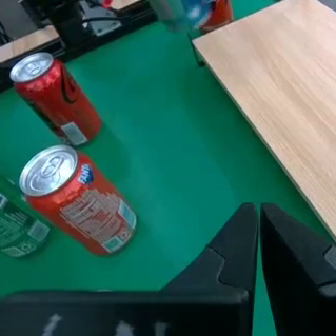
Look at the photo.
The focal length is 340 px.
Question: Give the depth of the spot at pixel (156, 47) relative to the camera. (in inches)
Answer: 24.5

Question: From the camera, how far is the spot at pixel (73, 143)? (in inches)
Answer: 20.1

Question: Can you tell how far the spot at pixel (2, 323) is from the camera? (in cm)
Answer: 3.9

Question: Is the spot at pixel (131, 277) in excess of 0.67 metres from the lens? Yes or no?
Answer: No.

